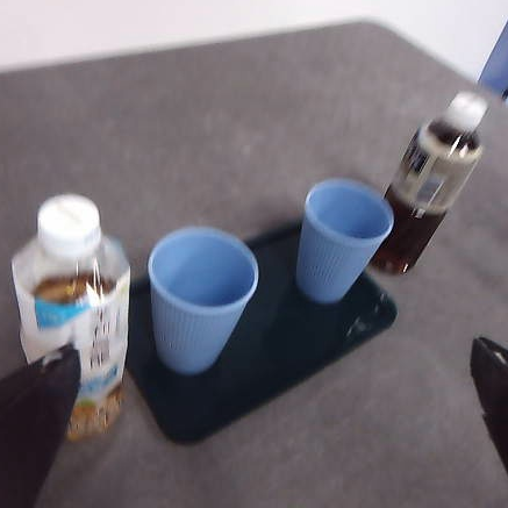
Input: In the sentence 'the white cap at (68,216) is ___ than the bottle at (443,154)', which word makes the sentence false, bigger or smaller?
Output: Bigger
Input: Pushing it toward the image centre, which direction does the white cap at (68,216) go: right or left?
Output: Right
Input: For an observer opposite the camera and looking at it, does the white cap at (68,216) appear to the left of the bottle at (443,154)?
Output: No
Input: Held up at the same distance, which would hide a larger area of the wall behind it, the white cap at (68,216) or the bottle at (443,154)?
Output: The bottle
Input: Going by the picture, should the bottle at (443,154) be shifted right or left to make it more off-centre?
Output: Right
